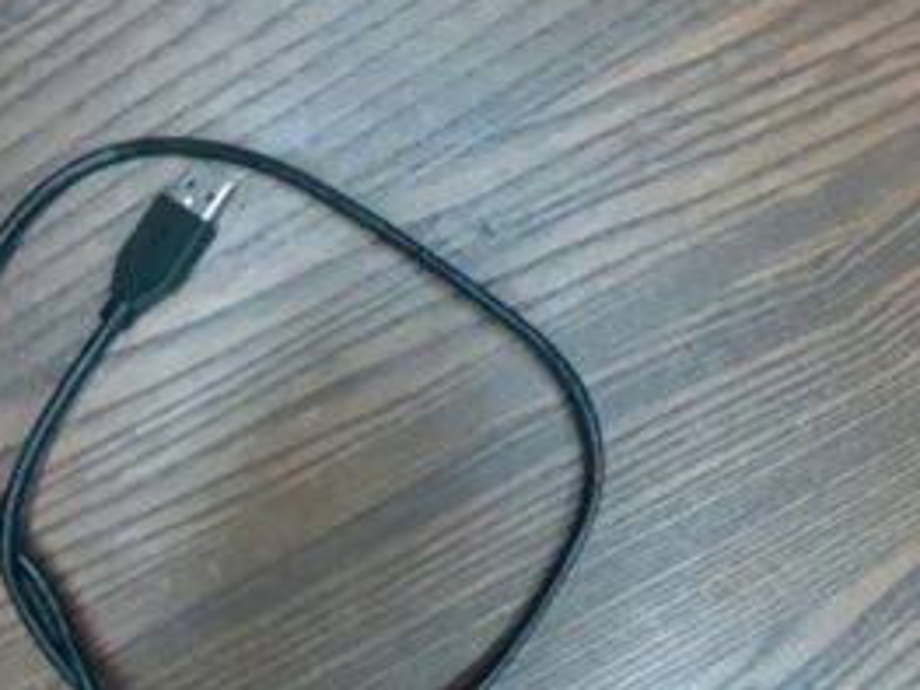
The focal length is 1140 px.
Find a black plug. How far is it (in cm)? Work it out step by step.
Position in the image: (176, 229)
Edge pixels: (122, 310), (202, 191)
Apparent span = sqrt((202 - 122)^2 + (310 - 191)^2) = 143 px
True span: about 3.7 cm
Distance = focal length * true span / apparent span = 1140 * 3.7 / 143 = 29.5 cm
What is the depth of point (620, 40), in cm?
31.9
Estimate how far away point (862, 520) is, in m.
0.34
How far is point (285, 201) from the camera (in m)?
0.31
